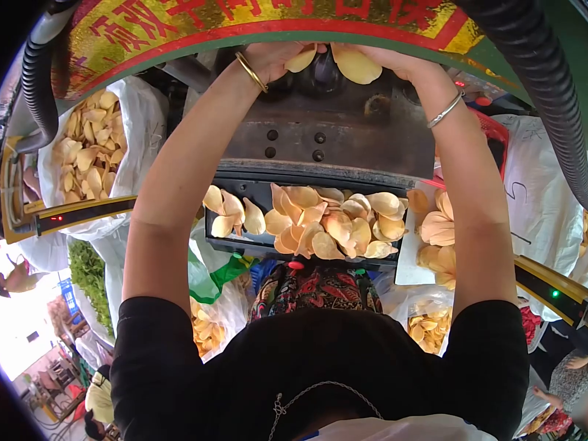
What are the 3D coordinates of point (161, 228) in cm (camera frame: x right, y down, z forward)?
(-13.8, 0.7, 20.6)

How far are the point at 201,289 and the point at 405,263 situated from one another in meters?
0.647

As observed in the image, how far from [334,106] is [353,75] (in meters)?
0.053

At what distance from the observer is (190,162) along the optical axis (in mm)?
209

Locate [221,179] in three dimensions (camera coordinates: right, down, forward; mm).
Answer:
(-183, -101, 545)

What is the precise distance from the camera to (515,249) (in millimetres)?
326

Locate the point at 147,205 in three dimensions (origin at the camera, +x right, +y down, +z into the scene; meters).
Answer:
(-0.153, -0.016, 0.200)

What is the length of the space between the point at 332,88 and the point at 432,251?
433 millimetres

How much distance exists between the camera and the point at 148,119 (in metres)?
0.413

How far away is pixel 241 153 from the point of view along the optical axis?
40.0 centimetres

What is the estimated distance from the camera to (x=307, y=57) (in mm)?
226

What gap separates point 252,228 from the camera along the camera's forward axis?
0.565 meters

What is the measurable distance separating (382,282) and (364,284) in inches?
13.00

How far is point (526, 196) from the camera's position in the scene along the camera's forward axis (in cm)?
28.9

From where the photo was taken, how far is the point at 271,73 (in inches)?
8.69

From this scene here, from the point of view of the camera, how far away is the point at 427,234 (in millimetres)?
452
